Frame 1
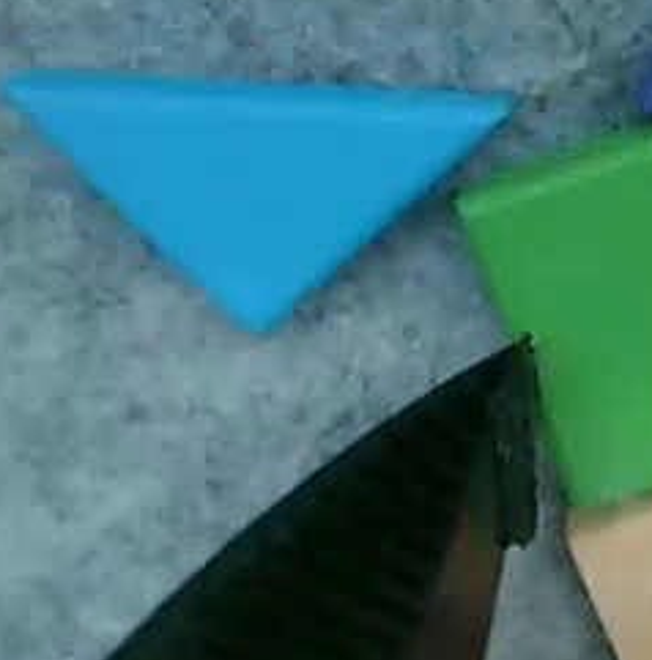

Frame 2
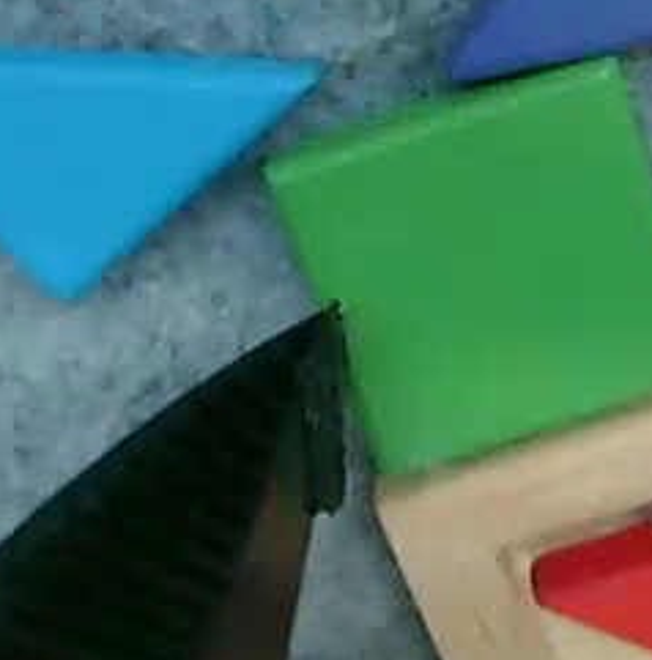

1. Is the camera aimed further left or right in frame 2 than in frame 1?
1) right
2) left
1
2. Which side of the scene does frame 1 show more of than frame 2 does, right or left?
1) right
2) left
2
